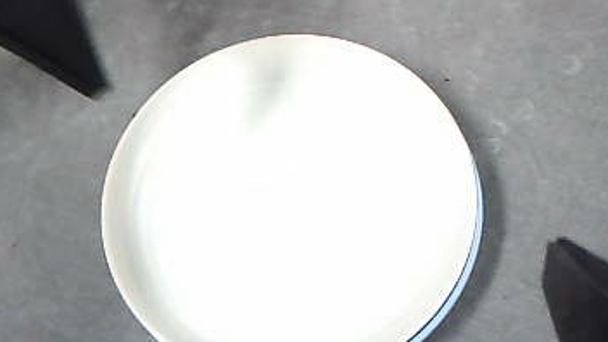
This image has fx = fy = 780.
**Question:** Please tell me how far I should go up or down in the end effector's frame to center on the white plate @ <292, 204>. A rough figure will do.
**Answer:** down 16 cm

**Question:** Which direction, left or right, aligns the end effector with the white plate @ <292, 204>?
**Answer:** right

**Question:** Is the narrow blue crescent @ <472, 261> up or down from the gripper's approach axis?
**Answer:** down

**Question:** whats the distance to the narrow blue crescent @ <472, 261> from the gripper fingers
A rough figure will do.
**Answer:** around 29 cm

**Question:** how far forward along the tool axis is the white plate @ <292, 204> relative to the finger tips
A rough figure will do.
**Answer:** around 28 cm

